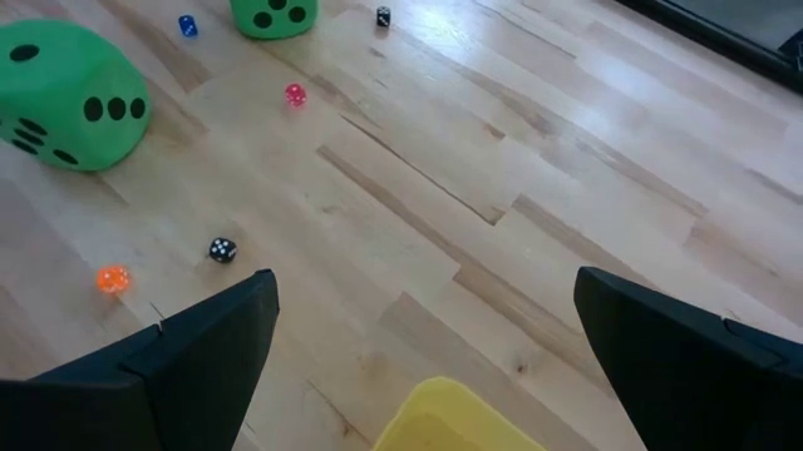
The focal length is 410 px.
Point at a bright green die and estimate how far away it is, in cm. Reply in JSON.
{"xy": [73, 92], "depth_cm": 26.8}
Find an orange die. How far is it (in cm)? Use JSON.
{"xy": [113, 279], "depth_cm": 27.2}
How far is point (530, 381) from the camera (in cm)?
27.3
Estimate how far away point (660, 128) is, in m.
0.394
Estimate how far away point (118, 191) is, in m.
0.315
